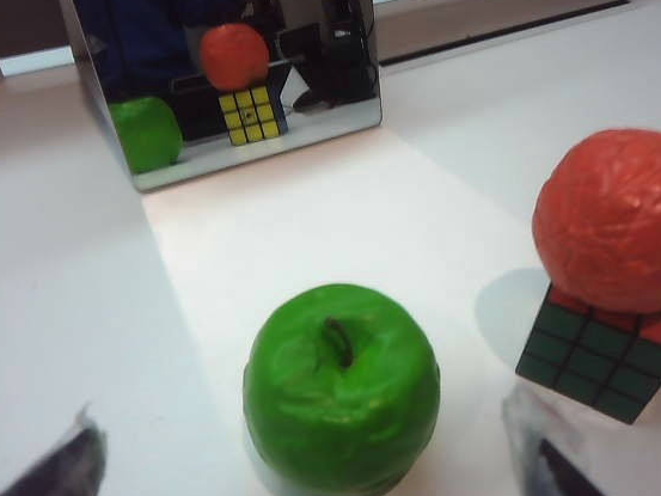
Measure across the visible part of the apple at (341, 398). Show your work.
Real span ≈ 7.4 cm
Opposite edges: (243, 398), (440, 398)
Apparent span = 440 − 243 = 197 px
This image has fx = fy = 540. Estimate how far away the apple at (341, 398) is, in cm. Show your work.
Depth = focal length × real span / apparent span = 540 × 7.4 / 197 = 20.3 cm
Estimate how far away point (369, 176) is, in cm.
39.5
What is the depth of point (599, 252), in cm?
20.2
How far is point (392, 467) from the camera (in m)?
0.197
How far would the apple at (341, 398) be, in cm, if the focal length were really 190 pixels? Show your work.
Depth = focal length × real span / apparent span = 190 × 7.4 / 197 = 7.1 cm
